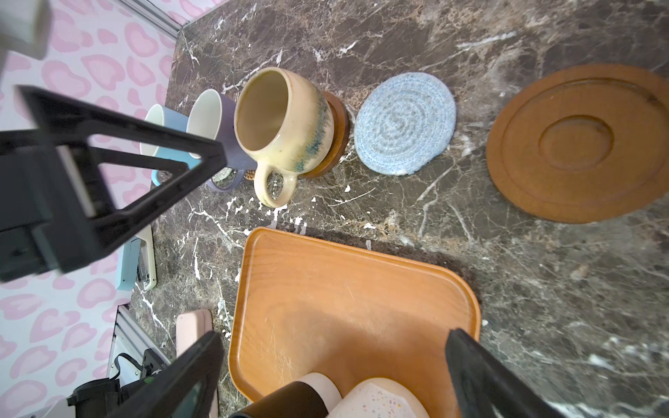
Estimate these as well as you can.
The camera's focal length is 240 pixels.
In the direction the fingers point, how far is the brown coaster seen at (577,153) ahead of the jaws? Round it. Approx. 11cm.
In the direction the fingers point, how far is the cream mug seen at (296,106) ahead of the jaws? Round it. Approx. 18cm.
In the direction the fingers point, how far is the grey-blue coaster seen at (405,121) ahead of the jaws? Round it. Approx. 20cm.
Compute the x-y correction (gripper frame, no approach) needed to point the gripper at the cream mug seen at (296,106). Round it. The in-plane displacement from the gripper axis to the cream mug seen at (296,106) amounts to 3cm to the left and 7cm up.
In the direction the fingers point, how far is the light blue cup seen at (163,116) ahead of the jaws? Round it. Approx. 30cm.
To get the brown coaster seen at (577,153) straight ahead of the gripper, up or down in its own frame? In the end effector's frame, pointing straight at the brown coaster seen at (577,153) requires the gripper to move up.
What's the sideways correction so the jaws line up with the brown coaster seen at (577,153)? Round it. For the brown coaster seen at (577,153): 18cm to the right.
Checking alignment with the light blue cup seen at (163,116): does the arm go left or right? Hmm, left.
